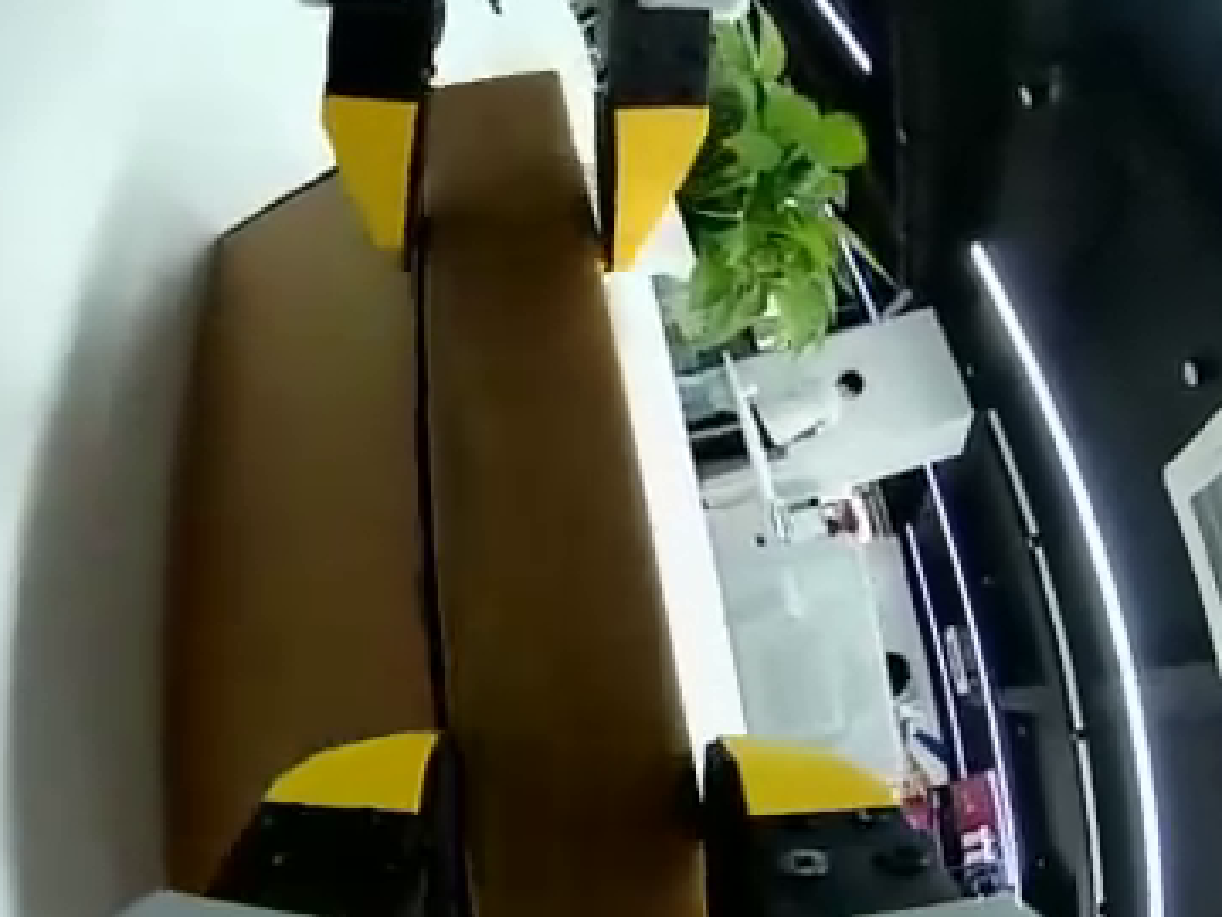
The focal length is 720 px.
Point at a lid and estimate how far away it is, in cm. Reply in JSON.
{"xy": [551, 579], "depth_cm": 12.3}
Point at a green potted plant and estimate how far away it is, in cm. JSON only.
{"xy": [775, 205], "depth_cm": 67.0}
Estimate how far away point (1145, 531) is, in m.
2.566
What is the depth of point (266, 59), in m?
0.303
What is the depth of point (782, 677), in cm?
108.7
